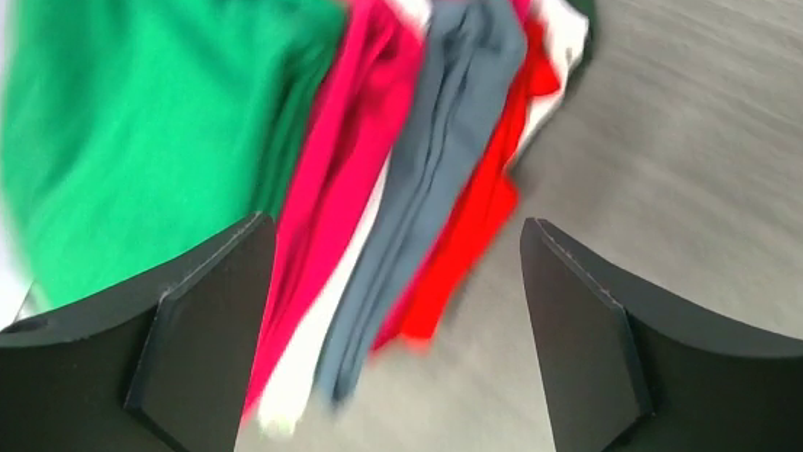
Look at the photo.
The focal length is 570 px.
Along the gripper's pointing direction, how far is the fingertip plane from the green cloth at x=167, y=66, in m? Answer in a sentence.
The along-axis distance from the fingertips to the green cloth at x=167, y=66 works out to 0.120 m.
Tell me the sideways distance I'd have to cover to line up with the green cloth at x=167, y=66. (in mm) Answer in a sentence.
The sideways correction needed to align the end effector with the green cloth at x=167, y=66 is 107 mm to the left.
